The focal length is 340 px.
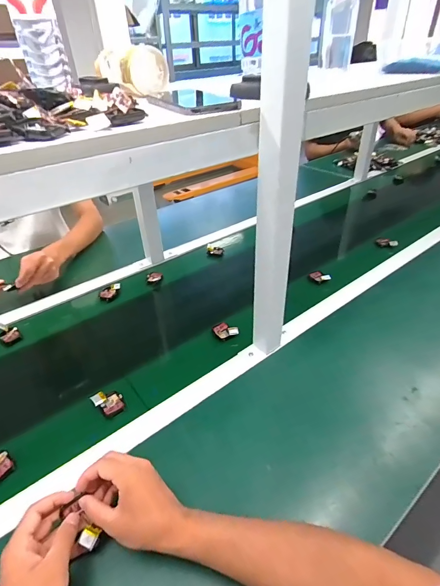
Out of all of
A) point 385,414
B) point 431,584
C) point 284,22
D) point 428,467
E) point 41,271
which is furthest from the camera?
point 41,271

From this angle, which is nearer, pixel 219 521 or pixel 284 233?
pixel 219 521

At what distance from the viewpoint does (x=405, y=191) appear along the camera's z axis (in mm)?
1194

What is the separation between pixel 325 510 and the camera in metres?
0.428

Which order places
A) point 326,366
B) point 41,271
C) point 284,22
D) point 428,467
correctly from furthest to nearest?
point 41,271 > point 326,366 > point 428,467 > point 284,22

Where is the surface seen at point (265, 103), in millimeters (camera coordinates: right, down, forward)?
(55, -231, 408)

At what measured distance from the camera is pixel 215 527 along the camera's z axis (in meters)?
0.362

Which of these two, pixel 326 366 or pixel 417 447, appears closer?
pixel 417 447

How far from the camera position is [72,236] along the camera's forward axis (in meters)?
0.906

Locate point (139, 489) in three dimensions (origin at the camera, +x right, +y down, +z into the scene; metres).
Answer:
(-0.089, 0.217, 0.370)

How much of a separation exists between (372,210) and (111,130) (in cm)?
126.8

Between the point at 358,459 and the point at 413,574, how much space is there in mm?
169

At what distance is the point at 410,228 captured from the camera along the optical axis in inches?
49.11

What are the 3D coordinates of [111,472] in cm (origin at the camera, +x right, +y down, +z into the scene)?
(-12.3, 20.3, 37.8)

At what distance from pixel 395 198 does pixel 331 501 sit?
1.141 meters

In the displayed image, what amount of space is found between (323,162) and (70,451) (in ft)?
4.977

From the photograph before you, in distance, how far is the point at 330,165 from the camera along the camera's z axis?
1.508 m

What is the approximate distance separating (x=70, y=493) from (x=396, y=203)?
1.320 meters

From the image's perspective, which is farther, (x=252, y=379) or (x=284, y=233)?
(x=252, y=379)

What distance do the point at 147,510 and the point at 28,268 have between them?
0.605 metres

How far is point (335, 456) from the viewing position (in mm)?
489

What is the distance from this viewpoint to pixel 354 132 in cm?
149.6

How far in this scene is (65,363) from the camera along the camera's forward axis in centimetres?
113.8
